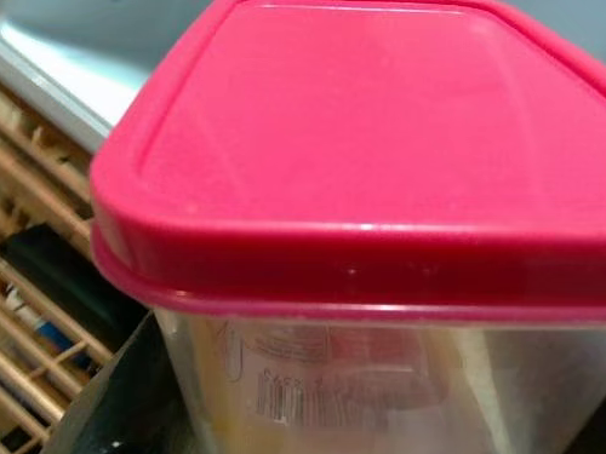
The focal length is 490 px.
Taking depth into account, point (427, 88) and point (370, 92) are 0.008 m apart.
The distance separating point (59, 62) and point (451, 110) is roughly 0.358 m.
Point (423, 76) appears at a camera distance of 0.066 m.
Out of point (427, 88) and point (343, 15), closest to the camera is point (427, 88).
By my estimate, point (59, 62) is 0.350 m from the camera.
The camera sees point (370, 92) at a depth of 0.063 m.
The distance from the camera to point (451, 110) is 0.060 m.
From the lens, point (451, 109) is about 0.060 m away.
